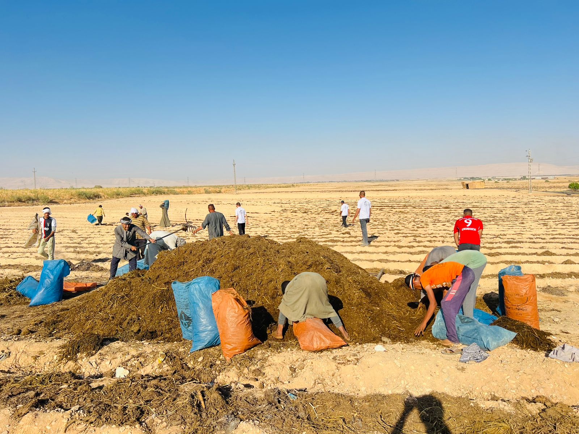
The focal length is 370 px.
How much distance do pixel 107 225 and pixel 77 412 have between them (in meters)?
17.6

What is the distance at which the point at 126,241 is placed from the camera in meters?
7.92

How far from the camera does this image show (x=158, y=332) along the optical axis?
5.52 metres

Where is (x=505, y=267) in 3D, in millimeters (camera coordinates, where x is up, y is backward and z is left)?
(-1271, -9469, -5484)

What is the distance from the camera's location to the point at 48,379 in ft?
14.5

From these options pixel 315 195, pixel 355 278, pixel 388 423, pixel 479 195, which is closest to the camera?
pixel 388 423

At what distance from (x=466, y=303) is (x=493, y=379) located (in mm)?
1076

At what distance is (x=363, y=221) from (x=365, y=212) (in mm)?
305

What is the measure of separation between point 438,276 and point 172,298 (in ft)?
13.2

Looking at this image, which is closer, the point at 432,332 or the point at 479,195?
the point at 432,332

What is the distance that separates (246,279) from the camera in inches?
243

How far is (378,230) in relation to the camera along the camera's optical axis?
1606cm

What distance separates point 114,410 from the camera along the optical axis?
3717 mm

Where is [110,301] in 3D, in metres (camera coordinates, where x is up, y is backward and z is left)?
(-1.33, -5.88, 2.82)

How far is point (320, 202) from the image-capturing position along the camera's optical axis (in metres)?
35.5

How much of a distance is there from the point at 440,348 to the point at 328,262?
89.8 inches

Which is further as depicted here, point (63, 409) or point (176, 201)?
point (176, 201)

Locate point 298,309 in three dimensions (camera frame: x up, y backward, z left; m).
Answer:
(-1.23, -4.98, -0.12)

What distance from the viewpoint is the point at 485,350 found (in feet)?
14.9

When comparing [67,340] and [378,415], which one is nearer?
[378,415]

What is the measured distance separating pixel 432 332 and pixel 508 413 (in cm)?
151

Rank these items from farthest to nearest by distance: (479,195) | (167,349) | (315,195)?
(315,195) → (479,195) → (167,349)

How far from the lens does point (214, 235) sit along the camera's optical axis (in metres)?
10.2
